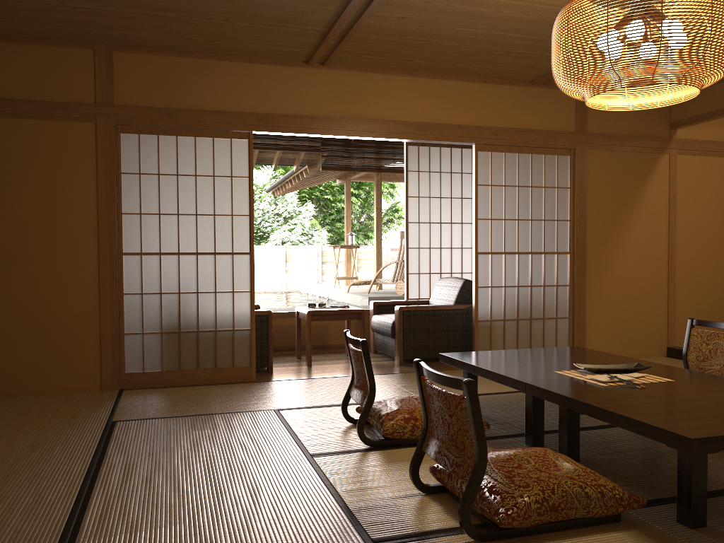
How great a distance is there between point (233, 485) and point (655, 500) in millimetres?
1685

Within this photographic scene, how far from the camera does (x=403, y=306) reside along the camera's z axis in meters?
5.61

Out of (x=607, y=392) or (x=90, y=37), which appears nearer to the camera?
(x=607, y=392)

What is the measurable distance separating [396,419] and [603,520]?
1178mm

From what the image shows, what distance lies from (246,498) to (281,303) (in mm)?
6381

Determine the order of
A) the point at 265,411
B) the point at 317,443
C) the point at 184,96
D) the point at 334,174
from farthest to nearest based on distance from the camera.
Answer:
the point at 334,174 → the point at 184,96 → the point at 265,411 → the point at 317,443

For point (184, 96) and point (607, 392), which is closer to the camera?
point (607, 392)

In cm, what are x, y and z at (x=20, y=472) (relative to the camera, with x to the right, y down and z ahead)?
(-153, 84, 280)

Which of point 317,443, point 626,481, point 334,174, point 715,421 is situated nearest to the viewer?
point 715,421

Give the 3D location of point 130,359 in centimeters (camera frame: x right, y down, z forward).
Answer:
(-289, 94, 783)

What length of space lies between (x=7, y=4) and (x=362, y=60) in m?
2.41

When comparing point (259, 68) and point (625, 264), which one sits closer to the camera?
point (259, 68)

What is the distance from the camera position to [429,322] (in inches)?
224

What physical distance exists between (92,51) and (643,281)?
200 inches

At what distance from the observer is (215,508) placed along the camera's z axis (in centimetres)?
238

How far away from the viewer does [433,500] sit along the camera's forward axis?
245 cm

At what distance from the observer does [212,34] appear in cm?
431

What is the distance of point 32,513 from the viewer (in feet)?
7.68

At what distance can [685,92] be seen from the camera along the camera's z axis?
10.1 ft

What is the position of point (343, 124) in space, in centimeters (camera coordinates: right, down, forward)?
(-15, -128, 501)

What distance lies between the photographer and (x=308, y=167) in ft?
27.5

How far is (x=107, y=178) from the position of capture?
4.52 m

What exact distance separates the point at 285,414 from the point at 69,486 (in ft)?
4.66
